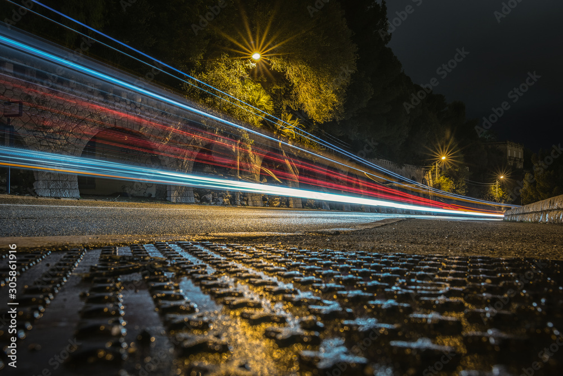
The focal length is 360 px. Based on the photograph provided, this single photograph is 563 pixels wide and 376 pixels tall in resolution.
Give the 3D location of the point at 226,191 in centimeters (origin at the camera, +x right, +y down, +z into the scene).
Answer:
(-258, 16, 1688)

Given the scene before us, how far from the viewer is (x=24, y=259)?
1737mm

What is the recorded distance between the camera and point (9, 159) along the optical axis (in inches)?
414

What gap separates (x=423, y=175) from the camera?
2045 inches

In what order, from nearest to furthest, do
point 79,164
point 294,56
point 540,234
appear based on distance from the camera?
point 540,234
point 79,164
point 294,56

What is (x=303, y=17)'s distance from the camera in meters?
17.1

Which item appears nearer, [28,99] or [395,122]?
[28,99]

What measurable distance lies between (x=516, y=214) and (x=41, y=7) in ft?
52.7

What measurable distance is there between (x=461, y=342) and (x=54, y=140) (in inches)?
497

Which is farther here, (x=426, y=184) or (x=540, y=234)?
(x=426, y=184)

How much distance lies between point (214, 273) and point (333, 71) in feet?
59.4

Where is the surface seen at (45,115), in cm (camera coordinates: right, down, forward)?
(-707, -216, 1078)

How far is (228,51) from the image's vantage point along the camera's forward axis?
16.5 meters

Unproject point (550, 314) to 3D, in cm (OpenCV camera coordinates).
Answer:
(71, 34, 95)

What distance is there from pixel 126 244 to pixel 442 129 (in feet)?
187

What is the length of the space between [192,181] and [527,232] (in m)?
12.7

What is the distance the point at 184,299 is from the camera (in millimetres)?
1064

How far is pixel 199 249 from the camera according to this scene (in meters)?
2.36

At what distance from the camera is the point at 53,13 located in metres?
11.1

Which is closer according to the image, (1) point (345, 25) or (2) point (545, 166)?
(1) point (345, 25)

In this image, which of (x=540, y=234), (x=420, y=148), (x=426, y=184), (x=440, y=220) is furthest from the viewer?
(x=426, y=184)

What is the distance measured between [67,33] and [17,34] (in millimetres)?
1570

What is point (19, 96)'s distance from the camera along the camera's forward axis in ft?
33.7
